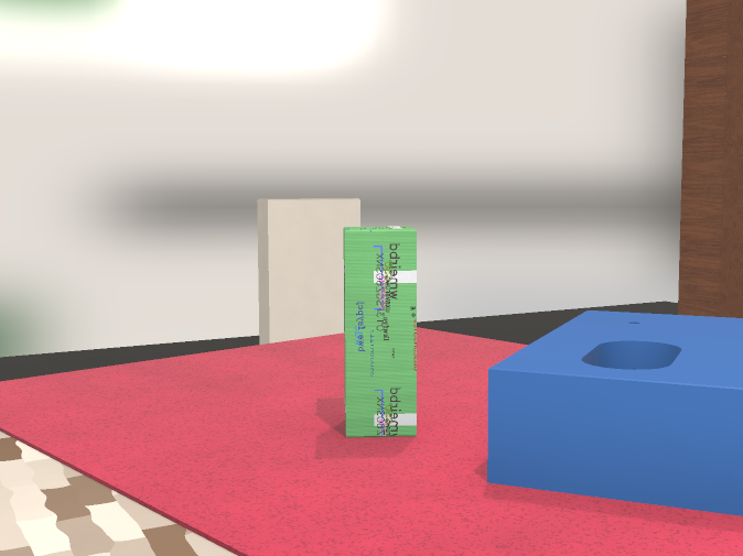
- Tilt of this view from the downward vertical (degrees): 84
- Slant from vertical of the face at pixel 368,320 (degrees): 0
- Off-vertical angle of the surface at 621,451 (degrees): 0
